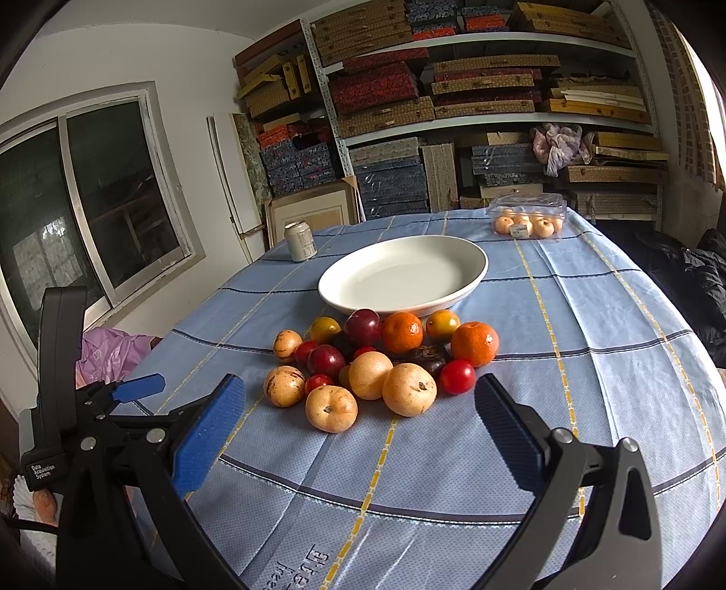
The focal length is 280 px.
- Any idea how far the point at <414, 341> is from the point at <129, 282>? (in centimeters)
= 146.2
- depth of the point at <414, 341>
(in centimeters)
= 28.0
- Need depth of the point at <538, 441> from the camera. (in centimeters)
= 6.0
- farther from camera: the point at <193, 151> than the point at <470, 286>?
= Yes
- please estimate depth for the point at <129, 282>
(in centimeters)
= 106.8
- Less than 200 centimetres between the lens and the point at <158, 204>?
= Yes
- Please compute the straight-line distance between the point at <470, 286> and the point at <158, 204>. (in centimeters)
= 161.7
- Camera distance of the point at <526, 373>? (in centimeters)
= 22.5
